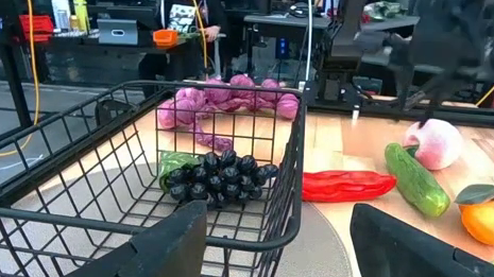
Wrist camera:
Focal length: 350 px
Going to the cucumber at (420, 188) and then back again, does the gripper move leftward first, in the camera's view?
no
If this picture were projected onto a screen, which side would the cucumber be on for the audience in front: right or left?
right
